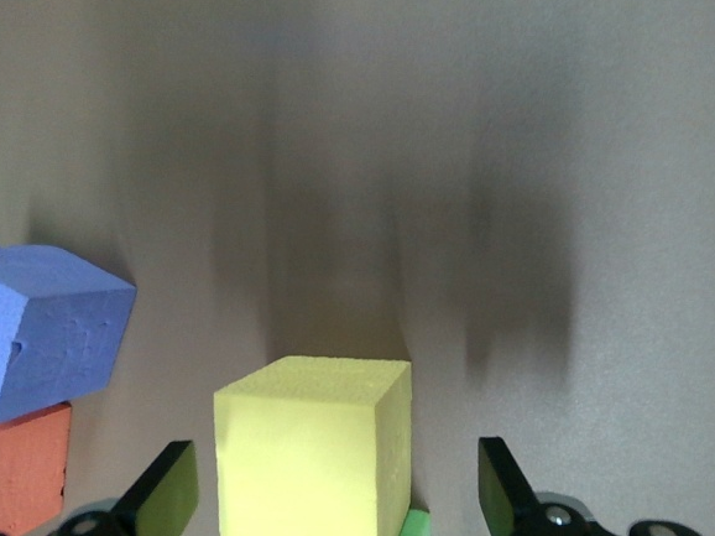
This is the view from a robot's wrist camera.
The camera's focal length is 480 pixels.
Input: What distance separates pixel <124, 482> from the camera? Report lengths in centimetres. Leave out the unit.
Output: 24.8
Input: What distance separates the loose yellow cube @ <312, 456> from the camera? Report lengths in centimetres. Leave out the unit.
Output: 14.7
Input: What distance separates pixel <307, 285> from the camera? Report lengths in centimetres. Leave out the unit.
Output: 21.3
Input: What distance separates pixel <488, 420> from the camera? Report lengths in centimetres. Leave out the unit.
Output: 19.3
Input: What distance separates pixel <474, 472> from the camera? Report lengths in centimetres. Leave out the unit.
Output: 19.5
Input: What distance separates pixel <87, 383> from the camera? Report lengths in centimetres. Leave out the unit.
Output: 23.5
